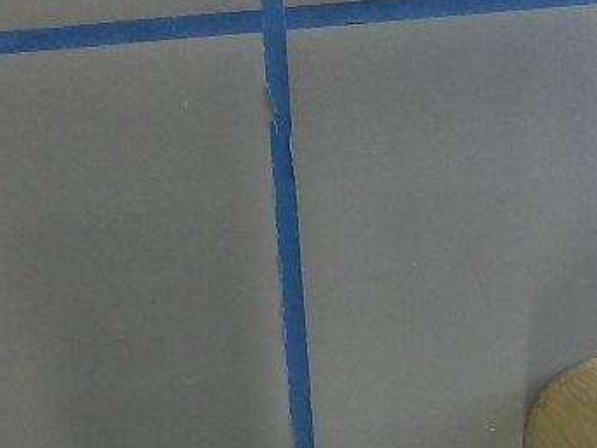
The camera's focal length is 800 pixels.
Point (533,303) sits 0.348 meters from the camera.
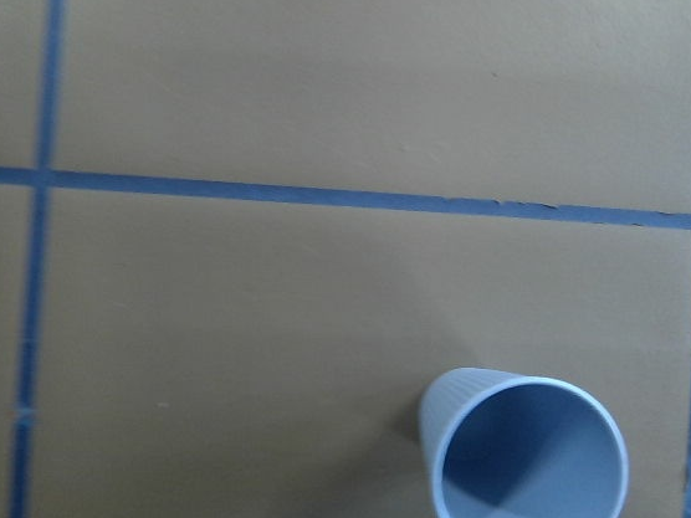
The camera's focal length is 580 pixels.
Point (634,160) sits 0.335 meters from the camera.
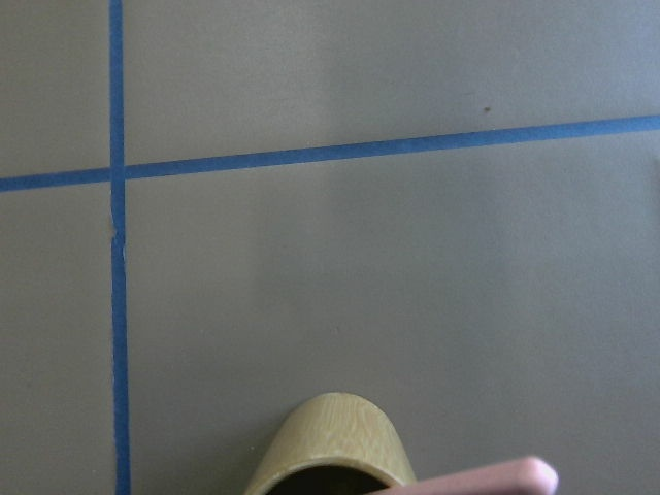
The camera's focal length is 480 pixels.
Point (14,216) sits 0.334 meters from the camera.
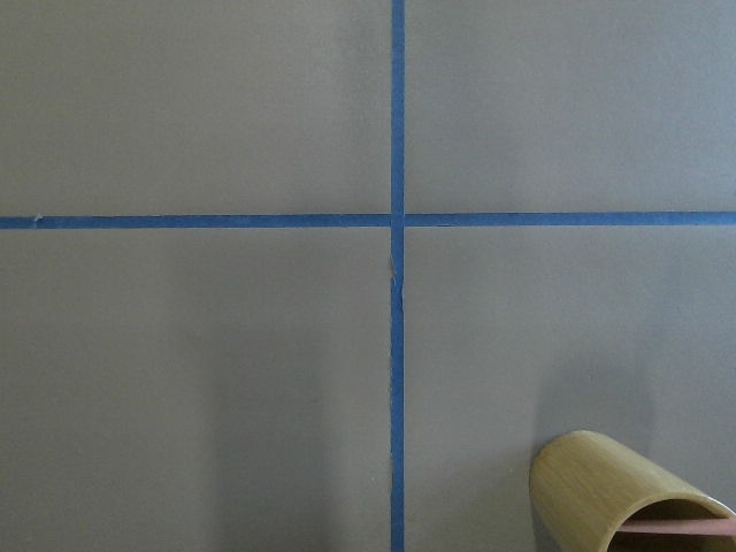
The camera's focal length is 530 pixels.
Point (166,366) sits 0.409 meters from the camera.
